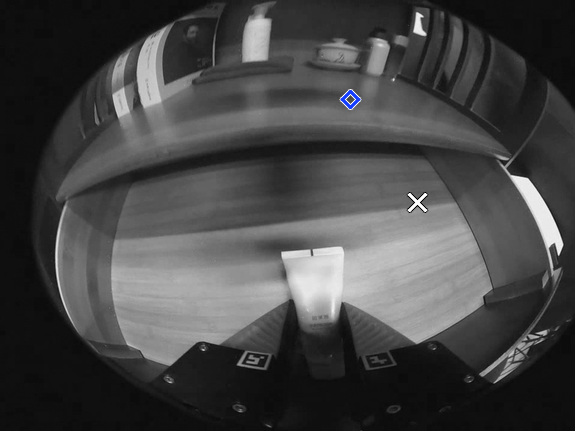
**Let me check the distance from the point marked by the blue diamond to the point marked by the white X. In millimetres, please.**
171 millimeters

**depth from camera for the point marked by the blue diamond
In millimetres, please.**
128 millimeters

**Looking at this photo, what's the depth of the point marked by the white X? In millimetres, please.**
212 millimeters

